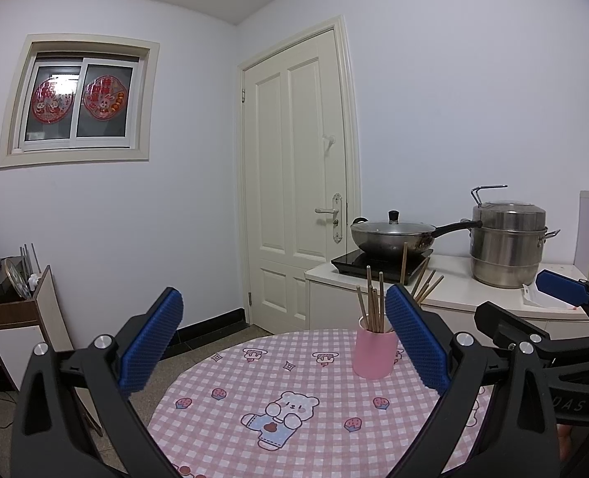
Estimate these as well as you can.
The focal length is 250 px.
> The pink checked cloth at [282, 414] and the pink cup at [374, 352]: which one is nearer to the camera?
The pink checked cloth.
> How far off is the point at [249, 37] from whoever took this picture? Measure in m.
1.537 m.
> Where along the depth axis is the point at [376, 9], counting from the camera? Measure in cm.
88.6 cm.
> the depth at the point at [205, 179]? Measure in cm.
166.8 cm.
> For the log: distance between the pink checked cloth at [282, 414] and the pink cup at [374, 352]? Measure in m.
0.187 m.
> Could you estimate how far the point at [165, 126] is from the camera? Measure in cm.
138.8 cm.
